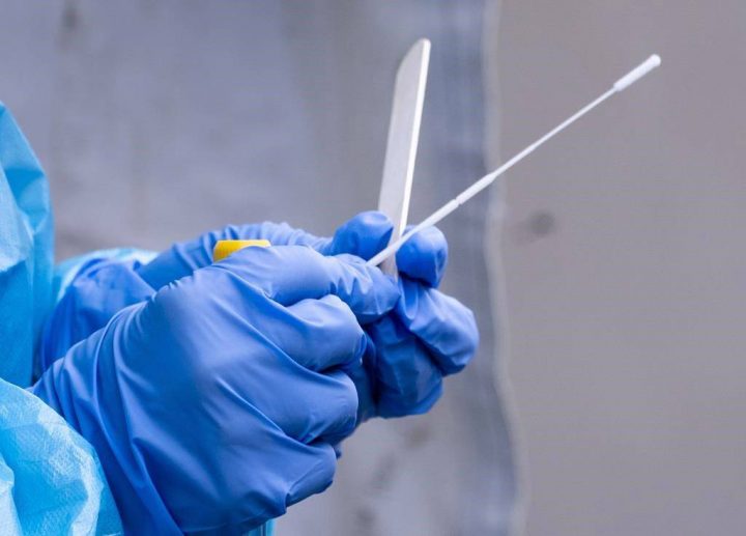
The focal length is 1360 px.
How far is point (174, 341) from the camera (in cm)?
46.9
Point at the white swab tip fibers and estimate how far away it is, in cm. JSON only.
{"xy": [637, 73], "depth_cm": 53.4}
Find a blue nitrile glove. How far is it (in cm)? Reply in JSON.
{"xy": [223, 389], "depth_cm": 46.6}
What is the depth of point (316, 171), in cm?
71.8
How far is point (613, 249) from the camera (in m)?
0.678
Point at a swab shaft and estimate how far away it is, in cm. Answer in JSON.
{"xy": [513, 160], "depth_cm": 53.1}
